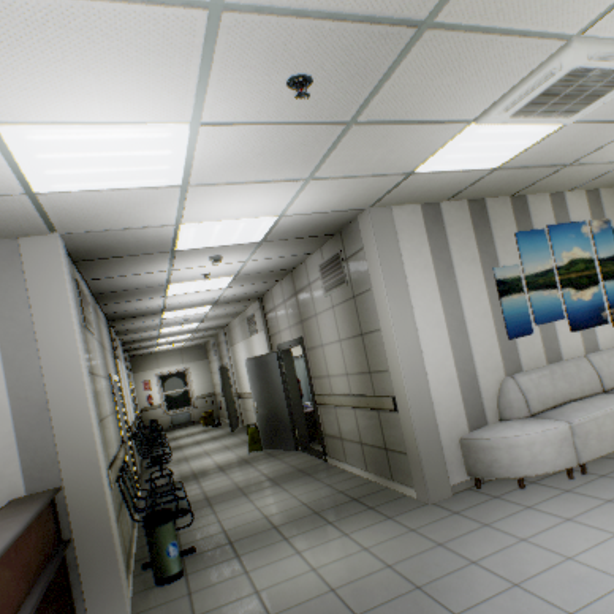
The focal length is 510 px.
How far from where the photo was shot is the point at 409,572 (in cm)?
385

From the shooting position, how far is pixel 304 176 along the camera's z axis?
4.28 meters

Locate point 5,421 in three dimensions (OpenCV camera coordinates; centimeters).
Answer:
(-237, 93, 441)

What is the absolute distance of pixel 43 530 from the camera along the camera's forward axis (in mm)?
3860

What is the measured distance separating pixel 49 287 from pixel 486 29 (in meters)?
3.90

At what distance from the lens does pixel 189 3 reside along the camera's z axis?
2158 mm

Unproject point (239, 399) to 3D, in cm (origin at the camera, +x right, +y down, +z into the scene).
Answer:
(-202, 297, 1648)

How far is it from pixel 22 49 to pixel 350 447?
628 centimetres

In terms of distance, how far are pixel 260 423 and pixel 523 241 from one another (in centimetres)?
722

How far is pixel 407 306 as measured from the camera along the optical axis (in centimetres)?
553

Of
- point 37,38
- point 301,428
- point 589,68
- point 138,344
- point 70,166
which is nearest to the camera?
point 37,38

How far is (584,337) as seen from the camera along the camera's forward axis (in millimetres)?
6227

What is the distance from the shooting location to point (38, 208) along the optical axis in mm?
4077

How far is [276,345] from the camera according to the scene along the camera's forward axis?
10718mm

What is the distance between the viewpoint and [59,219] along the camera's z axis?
14.2 feet

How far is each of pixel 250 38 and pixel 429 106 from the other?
1.44 m

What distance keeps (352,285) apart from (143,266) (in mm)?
2528

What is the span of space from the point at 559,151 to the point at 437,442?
3263mm

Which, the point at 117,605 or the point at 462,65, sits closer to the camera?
the point at 462,65

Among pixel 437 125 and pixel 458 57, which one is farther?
pixel 437 125

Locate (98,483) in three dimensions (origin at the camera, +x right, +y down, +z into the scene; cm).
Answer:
(-170, 149, 448)

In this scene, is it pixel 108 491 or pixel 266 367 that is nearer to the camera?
pixel 108 491

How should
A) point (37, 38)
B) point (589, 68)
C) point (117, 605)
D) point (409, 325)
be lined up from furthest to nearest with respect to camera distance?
1. point (409, 325)
2. point (117, 605)
3. point (589, 68)
4. point (37, 38)
